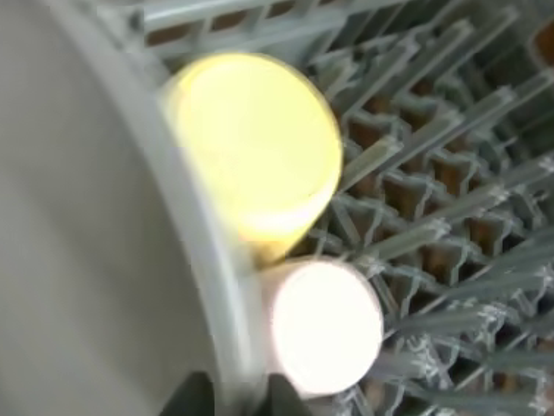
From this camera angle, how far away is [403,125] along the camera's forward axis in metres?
0.40

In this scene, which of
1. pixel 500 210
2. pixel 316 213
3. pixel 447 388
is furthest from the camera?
pixel 500 210

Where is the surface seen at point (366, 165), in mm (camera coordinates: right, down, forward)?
(58, -28, 320)

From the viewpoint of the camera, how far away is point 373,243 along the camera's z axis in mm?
341

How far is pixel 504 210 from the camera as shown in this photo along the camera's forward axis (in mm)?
406

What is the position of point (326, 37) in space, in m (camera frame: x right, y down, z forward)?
(0.034, -0.120, 0.345)

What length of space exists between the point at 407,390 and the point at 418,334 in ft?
0.12

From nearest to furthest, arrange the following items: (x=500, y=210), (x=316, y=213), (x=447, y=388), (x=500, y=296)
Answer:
(x=316, y=213)
(x=447, y=388)
(x=500, y=296)
(x=500, y=210)

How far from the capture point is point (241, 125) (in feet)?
0.77

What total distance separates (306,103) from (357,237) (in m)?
0.12

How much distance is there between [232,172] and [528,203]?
295 mm

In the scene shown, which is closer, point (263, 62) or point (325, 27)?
point (263, 62)

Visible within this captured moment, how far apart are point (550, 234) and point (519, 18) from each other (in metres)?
0.18

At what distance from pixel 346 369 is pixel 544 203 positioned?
0.32 meters

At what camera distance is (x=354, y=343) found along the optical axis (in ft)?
0.70

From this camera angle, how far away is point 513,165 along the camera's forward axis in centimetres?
43.2

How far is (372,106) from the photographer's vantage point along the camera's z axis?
15.28 inches

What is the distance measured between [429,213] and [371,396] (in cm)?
14.1

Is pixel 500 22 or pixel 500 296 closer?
pixel 500 296

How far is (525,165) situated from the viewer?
0.43 meters

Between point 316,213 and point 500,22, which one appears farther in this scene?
point 500,22

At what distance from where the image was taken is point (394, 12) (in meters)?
0.36

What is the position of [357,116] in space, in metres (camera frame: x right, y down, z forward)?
(0.061, -0.070, 0.378)
